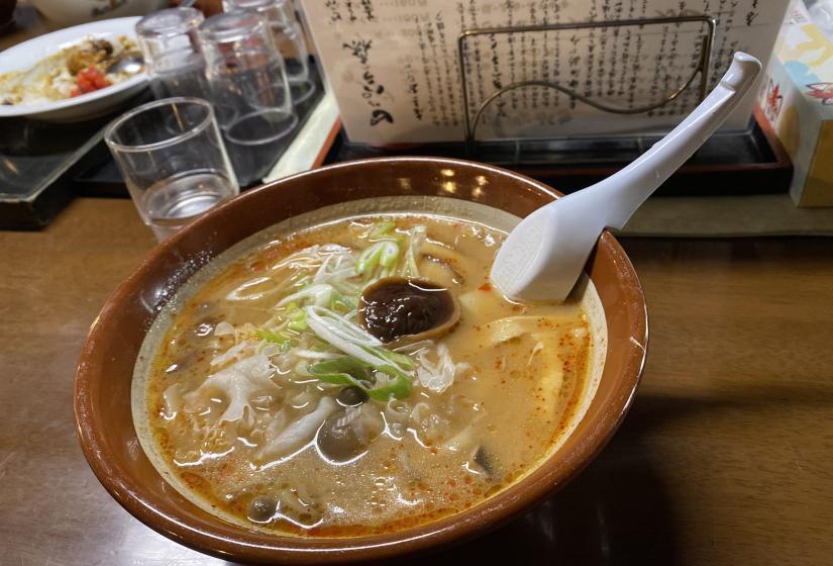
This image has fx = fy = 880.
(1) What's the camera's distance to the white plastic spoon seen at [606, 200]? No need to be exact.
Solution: 38 cm.
